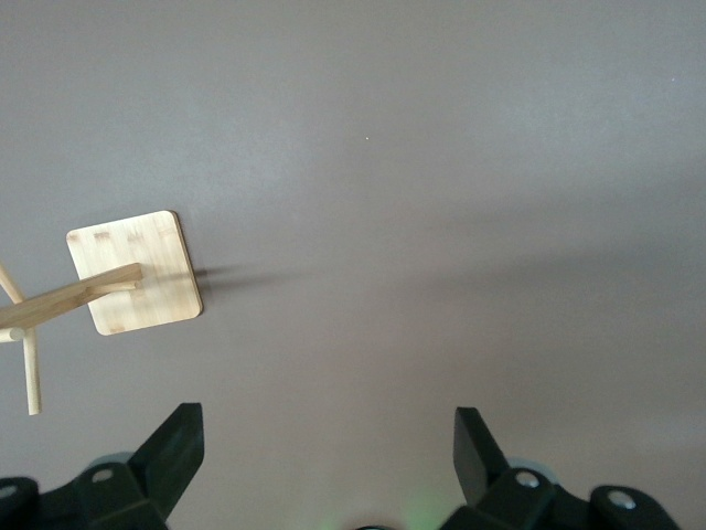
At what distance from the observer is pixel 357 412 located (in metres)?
0.670

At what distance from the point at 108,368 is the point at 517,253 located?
2.108 ft

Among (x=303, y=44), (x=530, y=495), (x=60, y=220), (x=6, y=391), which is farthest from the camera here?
(x=6, y=391)

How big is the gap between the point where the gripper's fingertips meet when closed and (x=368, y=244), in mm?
466

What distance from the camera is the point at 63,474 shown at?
27.10 inches

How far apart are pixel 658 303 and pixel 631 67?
339mm

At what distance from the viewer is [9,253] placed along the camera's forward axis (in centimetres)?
61.9

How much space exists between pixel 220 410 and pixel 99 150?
16.51 inches

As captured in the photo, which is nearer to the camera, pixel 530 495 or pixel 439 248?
pixel 530 495

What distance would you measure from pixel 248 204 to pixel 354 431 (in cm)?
38.5

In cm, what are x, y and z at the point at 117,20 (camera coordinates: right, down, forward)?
(-31.6, -32.9, 56.0)

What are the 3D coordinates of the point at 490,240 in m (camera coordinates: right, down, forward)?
(0.194, -0.043, 0.618)

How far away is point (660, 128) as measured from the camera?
0.589m

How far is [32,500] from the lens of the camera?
4.11 inches

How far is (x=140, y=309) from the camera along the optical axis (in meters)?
0.628

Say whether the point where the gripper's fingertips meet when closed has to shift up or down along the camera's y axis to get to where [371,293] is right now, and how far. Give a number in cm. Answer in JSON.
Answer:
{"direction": "up", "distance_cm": 2.8}

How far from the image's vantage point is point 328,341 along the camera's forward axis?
0.647 m

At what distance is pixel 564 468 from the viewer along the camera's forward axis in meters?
0.689

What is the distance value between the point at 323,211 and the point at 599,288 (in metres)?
0.424

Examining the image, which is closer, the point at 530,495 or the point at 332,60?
the point at 530,495

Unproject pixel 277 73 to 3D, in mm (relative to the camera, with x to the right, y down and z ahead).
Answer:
(-106, -264, 573)

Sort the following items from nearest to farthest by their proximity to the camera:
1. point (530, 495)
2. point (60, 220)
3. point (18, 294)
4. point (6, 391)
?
point (530, 495)
point (18, 294)
point (60, 220)
point (6, 391)

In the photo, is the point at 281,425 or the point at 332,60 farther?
the point at 281,425

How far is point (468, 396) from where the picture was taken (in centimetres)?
66.5

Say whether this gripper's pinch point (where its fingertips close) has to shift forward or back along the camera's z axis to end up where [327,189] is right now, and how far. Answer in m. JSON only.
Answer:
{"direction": "forward", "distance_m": 0.439}

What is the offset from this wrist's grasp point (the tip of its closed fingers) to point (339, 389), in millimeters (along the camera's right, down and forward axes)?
(-16, 123, 498)

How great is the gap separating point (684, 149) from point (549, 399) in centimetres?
40.9
